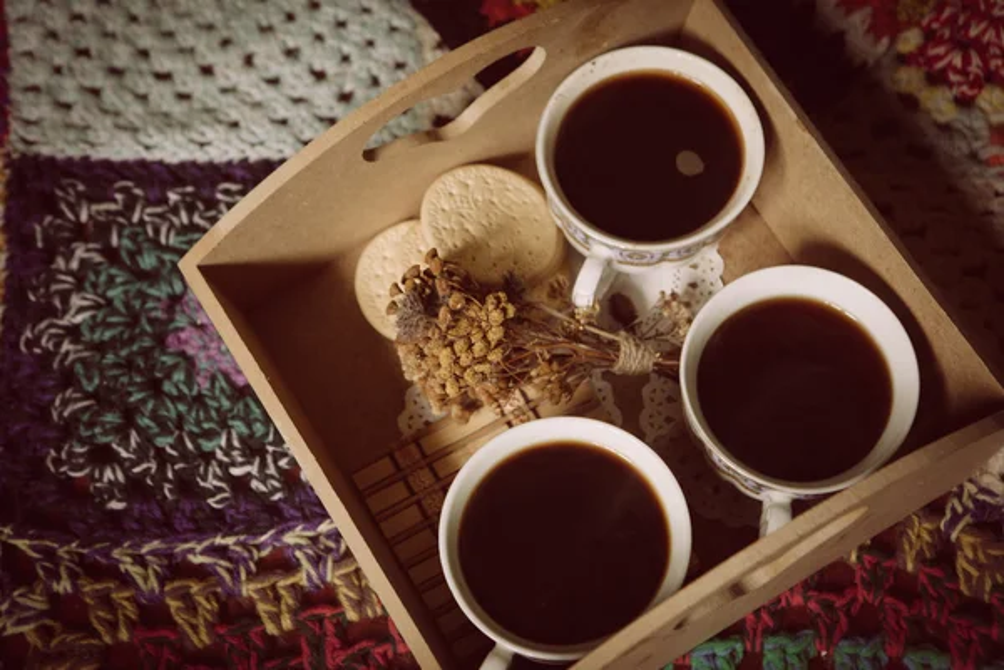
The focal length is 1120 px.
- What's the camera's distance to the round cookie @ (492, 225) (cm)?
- The camera is 42.9 cm from the round cookie @ (492, 225).
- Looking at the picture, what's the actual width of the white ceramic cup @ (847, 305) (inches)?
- Roughly 3.3 in.
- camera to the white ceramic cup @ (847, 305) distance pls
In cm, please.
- Around 39.7 cm.
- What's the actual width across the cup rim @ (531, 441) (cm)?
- 8.5 cm wide.
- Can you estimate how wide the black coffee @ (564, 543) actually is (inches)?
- About 2.9 in, judging by the image.
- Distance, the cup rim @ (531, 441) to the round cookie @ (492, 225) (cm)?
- About 8.7 cm.
